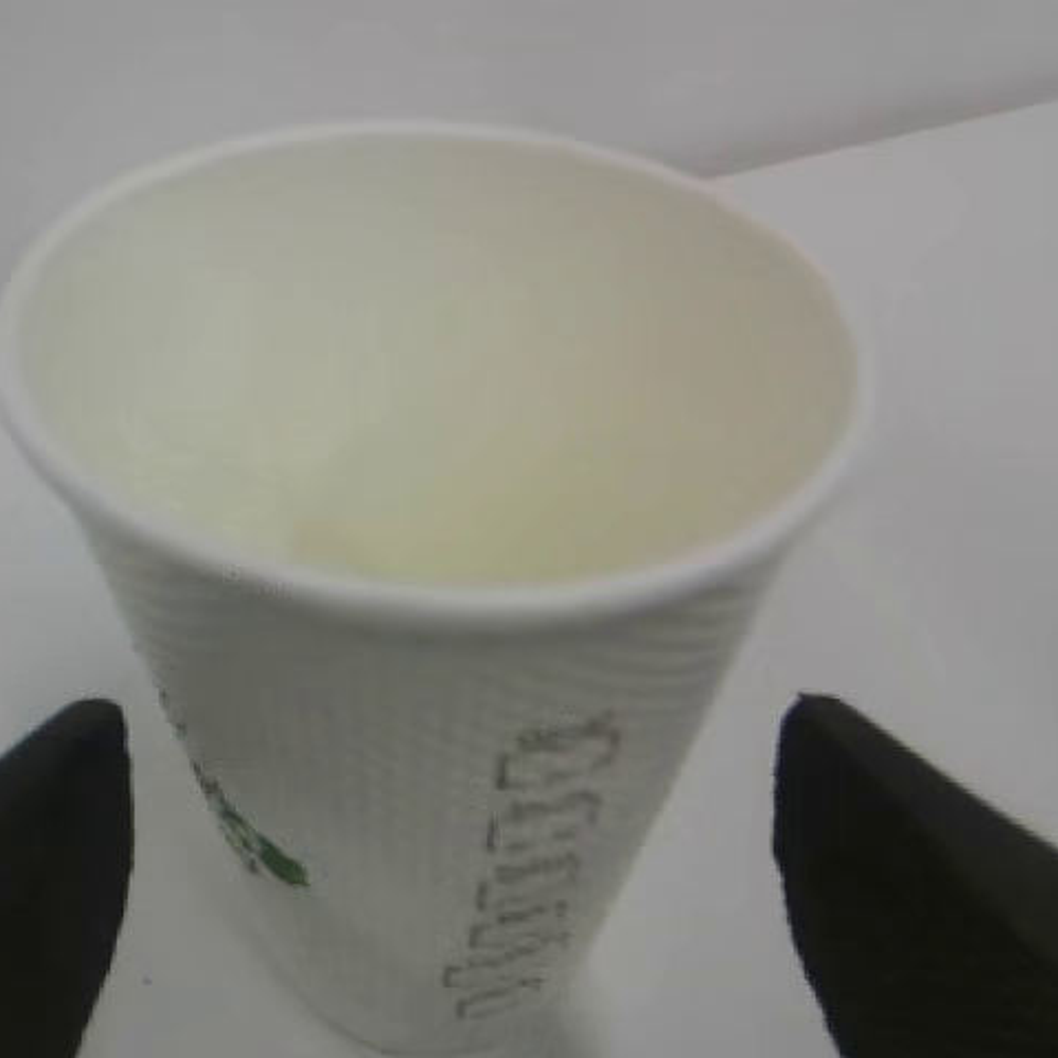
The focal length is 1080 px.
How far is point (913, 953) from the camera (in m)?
0.09
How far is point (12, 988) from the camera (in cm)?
9.2
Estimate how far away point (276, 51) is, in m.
0.32
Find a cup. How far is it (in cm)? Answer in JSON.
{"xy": [441, 430], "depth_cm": 16.8}
